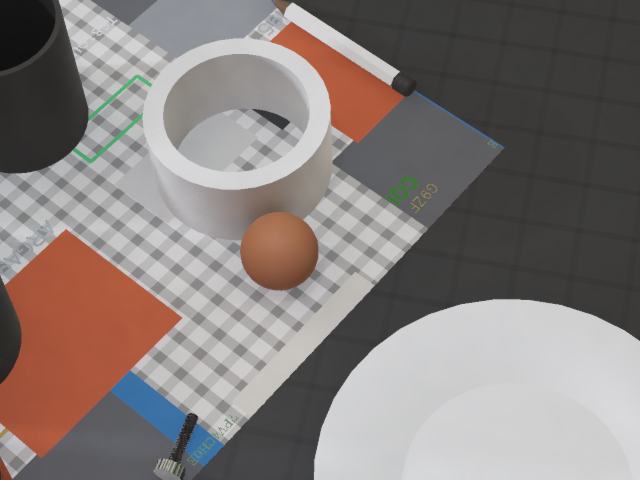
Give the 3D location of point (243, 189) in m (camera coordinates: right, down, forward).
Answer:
(-0.038, -0.025, 0.732)

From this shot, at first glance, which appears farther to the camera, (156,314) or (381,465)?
(156,314)

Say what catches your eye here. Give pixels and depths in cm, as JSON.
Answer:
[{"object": "ball", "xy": [279, 251], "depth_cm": 72.4}]

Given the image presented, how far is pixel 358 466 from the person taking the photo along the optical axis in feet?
2.27

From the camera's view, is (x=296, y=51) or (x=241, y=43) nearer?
(x=241, y=43)

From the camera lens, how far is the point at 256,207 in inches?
29.41

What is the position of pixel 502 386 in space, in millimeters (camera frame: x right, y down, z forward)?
(89, 72, 719)

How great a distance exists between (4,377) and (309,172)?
0.604 ft

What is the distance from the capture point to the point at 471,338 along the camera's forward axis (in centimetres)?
72.5

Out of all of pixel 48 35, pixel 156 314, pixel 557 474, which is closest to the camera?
pixel 557 474

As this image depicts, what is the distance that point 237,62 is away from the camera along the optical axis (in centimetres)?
78.3

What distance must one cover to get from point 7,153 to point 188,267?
0.12 meters

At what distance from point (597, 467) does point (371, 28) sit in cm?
29.3

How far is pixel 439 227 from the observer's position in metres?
0.77

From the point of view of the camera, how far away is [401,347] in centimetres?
72.1

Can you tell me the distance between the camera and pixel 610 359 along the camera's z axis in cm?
71.6

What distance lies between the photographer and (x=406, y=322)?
2.440 ft

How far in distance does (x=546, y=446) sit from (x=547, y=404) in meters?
0.02
